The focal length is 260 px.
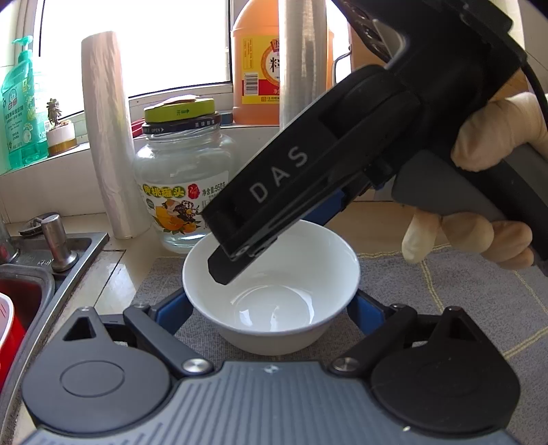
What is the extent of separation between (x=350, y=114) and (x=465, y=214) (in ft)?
0.241

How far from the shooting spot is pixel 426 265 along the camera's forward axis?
0.222 metres

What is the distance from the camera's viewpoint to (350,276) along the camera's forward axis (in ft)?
0.468

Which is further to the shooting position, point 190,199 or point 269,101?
point 269,101

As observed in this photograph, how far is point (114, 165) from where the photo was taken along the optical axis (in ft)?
0.772

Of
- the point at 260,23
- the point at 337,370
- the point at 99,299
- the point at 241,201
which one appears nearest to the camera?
the point at 337,370

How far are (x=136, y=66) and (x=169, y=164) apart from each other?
1.094 ft

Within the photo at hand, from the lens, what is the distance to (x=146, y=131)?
203 millimetres

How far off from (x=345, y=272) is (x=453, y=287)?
0.138m

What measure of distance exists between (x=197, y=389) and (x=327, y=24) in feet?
0.920

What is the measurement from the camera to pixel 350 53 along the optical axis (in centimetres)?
23.5

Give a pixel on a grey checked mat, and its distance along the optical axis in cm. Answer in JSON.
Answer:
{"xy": [427, 291], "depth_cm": 19.3}

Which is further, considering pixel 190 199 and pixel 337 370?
pixel 190 199

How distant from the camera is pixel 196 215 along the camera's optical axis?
23.3cm

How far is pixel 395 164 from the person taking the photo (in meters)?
0.092

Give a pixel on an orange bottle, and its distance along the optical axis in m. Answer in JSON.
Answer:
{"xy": [260, 68], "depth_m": 0.271}

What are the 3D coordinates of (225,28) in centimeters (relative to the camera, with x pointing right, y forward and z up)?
(-8.0, 33.4, 34.8)

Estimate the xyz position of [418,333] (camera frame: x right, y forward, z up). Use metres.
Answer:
(0.060, 0.086, -0.043)

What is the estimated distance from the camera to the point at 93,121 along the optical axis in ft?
0.670

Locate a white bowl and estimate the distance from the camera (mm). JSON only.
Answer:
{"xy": [270, 291], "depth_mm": 186}
